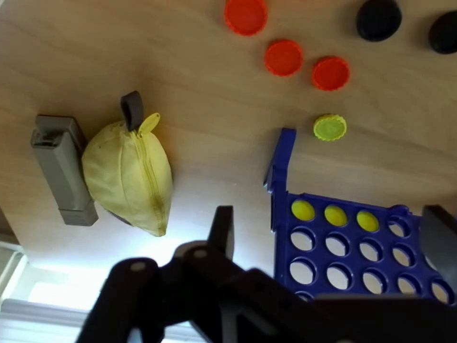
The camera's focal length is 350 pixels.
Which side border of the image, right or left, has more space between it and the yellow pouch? right
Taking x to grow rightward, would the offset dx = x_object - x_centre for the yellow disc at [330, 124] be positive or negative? positive
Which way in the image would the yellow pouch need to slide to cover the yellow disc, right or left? right
